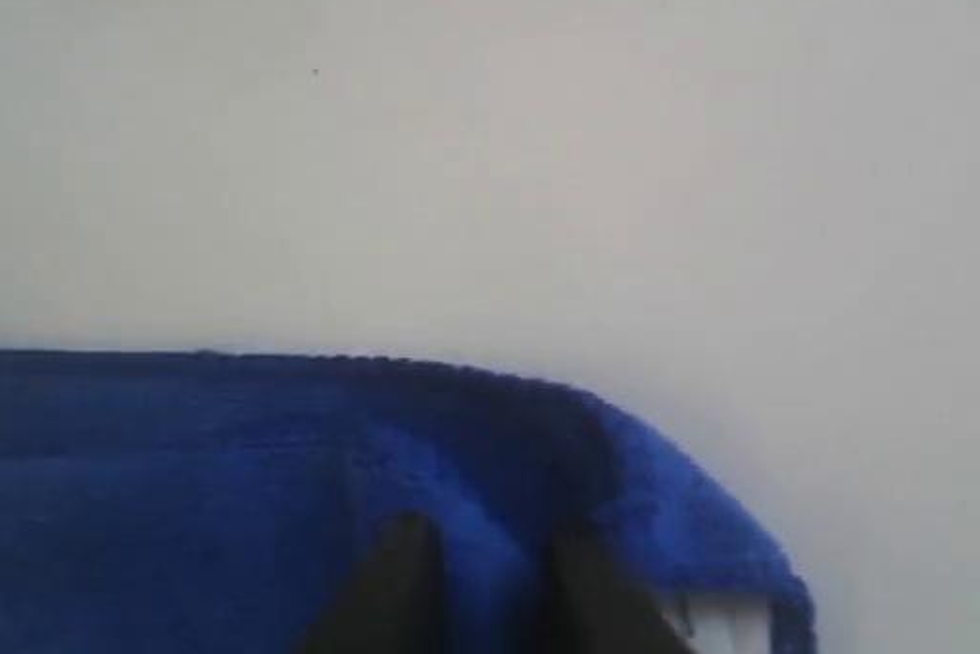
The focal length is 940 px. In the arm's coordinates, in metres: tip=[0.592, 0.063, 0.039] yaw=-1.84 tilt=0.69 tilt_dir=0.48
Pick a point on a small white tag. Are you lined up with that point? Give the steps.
Small white tag: at (731, 647)
Going straight down, the gripper lands at: (590, 564)
Error right in the image ≈ 0.024 m
Error up in the image ≈ -0.009 m
Image right, in the arm's axes = (cos(yaw), sin(yaw)) = (cos(-1.84), sin(-1.84)) = (-0.266, -0.964)
Image up, in the arm's axes = (-sin(yaw), cos(yaw)) = (0.964, -0.266)
Move = error right × image right + error up × image up = 0.024 × (-0.266, -0.964) + (-0.009) × (0.964, -0.266) = (-0.015, -0.021) m
Target = tip + move = (0.592, 0.063) + (-0.015, -0.021) = (0.577, 0.042) m
Length of the move = √((-0.015)² + (-0.021)²) = 0.026 m
Lined up (within 0.02 m)? 0.026 ≥ 0.02, so no
